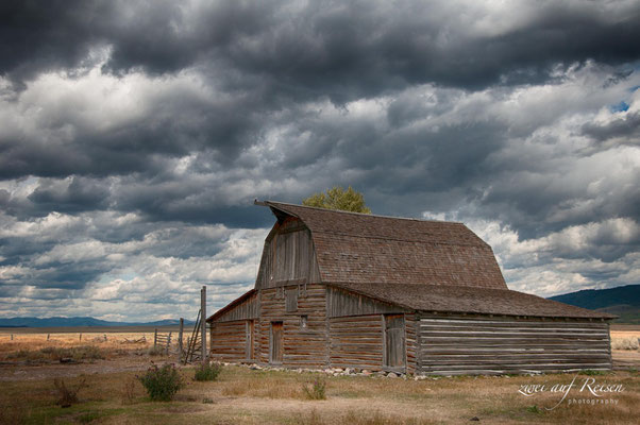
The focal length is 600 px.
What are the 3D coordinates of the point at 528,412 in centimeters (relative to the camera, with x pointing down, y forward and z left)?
(508, 1510, -529)

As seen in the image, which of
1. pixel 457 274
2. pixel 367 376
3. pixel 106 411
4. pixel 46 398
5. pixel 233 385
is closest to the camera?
pixel 106 411

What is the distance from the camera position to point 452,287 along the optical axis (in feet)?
115

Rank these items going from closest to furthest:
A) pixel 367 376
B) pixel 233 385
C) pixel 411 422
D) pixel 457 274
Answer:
pixel 411 422
pixel 233 385
pixel 367 376
pixel 457 274

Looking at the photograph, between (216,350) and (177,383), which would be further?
(216,350)

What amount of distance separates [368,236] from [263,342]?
8887mm

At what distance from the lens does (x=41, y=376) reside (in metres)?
28.0

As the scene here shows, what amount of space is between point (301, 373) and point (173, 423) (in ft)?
53.4

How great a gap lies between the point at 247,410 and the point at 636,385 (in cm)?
1473

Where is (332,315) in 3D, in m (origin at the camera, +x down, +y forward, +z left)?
(5.30, 30.78, -0.63)

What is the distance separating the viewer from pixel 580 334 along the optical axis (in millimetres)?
30953

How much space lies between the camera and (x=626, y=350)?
51.7 metres

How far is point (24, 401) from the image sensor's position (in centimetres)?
1827

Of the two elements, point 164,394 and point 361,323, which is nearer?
point 164,394

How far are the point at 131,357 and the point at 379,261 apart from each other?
20811 millimetres

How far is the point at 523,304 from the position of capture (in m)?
31.5

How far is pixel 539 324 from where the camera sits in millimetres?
29453

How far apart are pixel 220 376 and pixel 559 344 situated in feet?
55.2

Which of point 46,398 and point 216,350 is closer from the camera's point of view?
point 46,398

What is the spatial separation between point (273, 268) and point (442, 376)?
43.0ft

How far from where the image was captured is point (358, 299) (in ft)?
95.5

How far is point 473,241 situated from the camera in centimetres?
4100

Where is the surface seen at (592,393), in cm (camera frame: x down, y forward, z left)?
(538, 1770, -810)
